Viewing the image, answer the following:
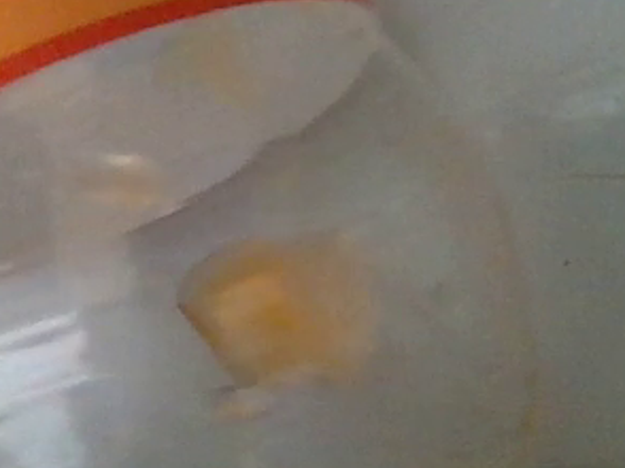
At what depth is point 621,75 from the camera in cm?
9.6

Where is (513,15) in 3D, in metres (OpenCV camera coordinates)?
(0.023, -0.025, 0.099)

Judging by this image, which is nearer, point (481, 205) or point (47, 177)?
point (47, 177)

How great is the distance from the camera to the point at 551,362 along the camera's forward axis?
99 millimetres

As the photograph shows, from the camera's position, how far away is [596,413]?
0.098 m

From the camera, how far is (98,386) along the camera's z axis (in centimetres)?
6.2

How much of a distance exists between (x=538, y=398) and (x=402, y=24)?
47 millimetres

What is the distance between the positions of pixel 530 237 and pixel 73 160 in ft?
0.186

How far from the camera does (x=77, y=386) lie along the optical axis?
62 mm

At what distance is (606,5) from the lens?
96 millimetres

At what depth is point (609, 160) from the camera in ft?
0.317

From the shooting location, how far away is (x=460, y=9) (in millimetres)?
100

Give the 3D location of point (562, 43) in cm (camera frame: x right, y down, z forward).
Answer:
(2.8, -2.2, 9.8)

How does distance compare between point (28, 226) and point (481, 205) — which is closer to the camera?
point (28, 226)

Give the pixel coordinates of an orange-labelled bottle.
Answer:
[160,349]

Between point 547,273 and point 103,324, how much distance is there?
56 millimetres

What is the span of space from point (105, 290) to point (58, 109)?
0.048 ft
